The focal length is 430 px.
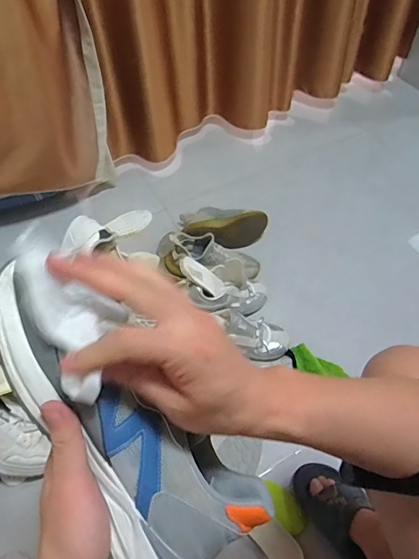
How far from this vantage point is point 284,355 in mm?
1083

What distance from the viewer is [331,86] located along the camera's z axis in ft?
5.636

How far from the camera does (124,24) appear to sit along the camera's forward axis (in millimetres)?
1130

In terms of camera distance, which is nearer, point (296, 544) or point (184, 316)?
point (184, 316)

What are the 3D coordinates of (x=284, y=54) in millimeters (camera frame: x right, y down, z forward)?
(248, -744, 1432)

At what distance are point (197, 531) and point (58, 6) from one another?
106.9cm

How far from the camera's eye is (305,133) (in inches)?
64.20

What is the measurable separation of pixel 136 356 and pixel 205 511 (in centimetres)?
14.6

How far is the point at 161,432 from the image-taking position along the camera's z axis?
332 mm

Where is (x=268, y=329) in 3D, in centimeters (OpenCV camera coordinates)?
(14.8, 12.5, 106.1)

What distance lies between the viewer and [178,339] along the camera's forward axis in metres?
0.275

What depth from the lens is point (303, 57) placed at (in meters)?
1.661

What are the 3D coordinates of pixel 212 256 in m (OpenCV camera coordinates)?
(0.009, -0.060, 1.142)

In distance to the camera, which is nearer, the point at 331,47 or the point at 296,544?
the point at 296,544

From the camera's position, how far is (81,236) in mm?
1094

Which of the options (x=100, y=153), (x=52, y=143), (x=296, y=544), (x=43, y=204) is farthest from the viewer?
(x=43, y=204)

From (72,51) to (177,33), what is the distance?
14.35 inches

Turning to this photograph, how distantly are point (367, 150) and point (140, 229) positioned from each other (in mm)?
907

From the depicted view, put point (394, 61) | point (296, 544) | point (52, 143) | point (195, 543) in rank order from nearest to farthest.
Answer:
1. point (195, 543)
2. point (296, 544)
3. point (52, 143)
4. point (394, 61)

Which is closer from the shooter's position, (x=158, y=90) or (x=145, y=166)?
(x=158, y=90)

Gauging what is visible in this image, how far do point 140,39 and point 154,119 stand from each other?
0.833ft

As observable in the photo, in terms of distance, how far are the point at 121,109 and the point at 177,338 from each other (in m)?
1.224

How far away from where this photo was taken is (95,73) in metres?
1.114
